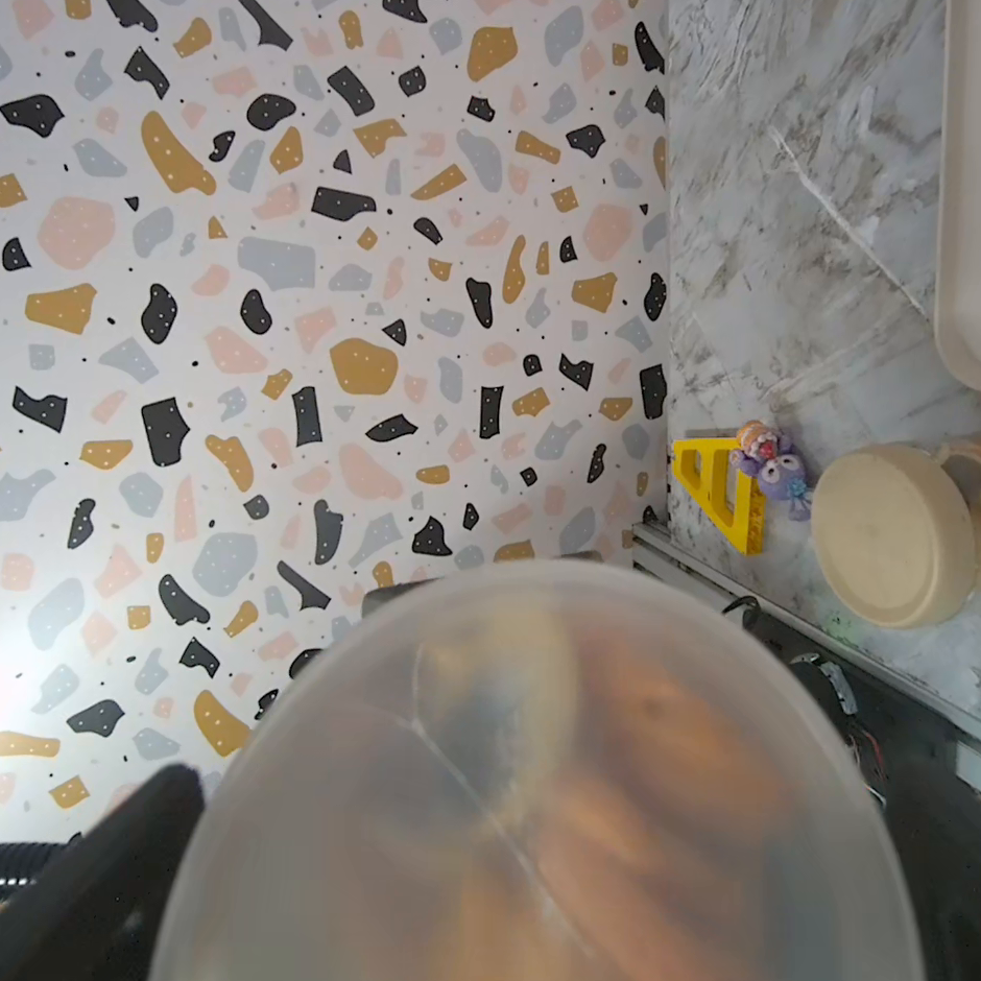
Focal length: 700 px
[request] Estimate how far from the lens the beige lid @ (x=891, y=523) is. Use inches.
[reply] 13 in
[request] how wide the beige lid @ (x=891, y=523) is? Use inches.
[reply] 3 in
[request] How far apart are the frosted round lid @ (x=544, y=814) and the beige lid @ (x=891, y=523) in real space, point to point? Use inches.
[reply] 12 in
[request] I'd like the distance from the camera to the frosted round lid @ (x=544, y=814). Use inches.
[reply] 3 in
